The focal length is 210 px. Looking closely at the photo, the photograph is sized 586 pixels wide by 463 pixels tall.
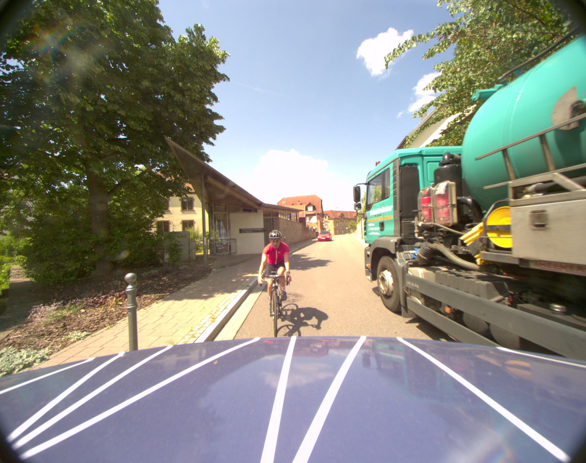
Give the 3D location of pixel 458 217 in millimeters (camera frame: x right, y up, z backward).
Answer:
(1958, 189, -2448)

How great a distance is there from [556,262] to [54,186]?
1687cm

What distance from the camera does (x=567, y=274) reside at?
1.40 meters

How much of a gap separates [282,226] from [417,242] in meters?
16.4

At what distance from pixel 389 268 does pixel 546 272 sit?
8.67 ft

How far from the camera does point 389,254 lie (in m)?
3.57

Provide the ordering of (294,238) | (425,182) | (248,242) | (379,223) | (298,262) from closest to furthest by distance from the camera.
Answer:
(425,182), (379,223), (298,262), (248,242), (294,238)

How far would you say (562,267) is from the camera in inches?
56.2

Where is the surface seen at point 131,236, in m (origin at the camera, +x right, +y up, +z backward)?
(-6.17, -0.10, -7.80)

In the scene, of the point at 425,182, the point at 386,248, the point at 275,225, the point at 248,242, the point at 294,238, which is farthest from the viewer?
the point at 294,238

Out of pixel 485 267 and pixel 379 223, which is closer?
pixel 485 267

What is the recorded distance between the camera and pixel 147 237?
31.3ft

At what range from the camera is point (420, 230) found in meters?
2.97

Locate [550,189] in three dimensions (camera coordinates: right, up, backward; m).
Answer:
(2.06, 0.36, -1.65)

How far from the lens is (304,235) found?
96.0ft

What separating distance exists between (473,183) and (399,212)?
0.99 metres

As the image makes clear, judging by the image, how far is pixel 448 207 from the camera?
2.53 m

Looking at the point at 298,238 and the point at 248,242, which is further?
the point at 298,238

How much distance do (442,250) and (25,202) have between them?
52.3 feet

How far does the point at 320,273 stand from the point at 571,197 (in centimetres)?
686

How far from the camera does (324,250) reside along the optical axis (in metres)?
16.9

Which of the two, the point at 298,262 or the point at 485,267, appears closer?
the point at 485,267

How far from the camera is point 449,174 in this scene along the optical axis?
3013 mm
